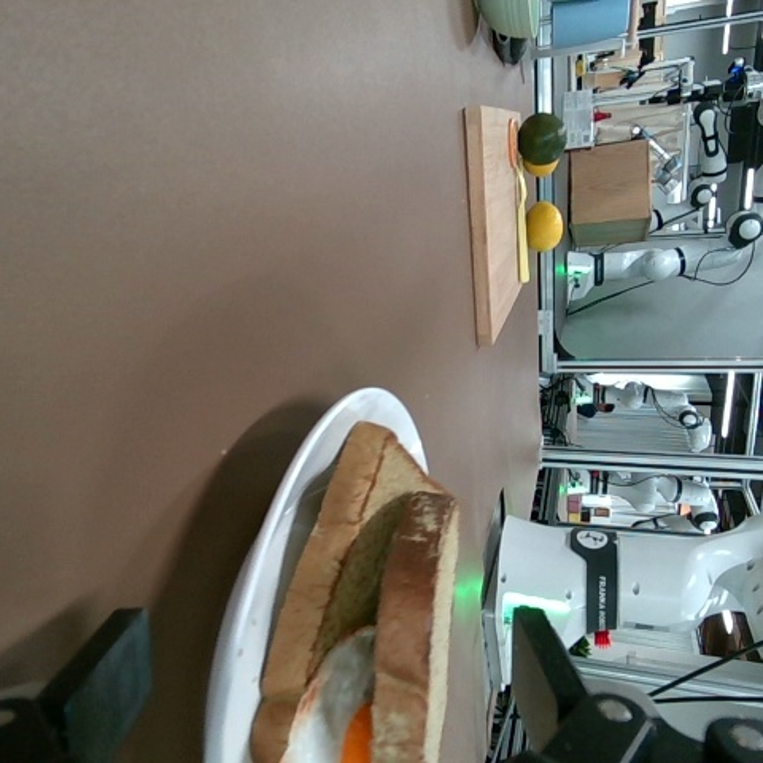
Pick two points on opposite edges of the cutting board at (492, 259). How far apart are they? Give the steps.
True size ~ 24.6 cm
Opposite edges: (492, 108), (492, 342)
Size in pixels = 342 - 108 = 234 px
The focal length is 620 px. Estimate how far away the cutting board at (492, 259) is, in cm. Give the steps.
Depth = focal length * true size / size in pixels = 620 * 24.6 / 234 = 65.2 cm
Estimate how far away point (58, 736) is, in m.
0.107
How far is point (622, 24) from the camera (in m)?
0.901
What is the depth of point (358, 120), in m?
0.324
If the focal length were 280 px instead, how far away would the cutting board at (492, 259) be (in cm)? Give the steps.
Depth = focal length * true size / size in pixels = 280 * 24.6 / 234 = 29.4 cm
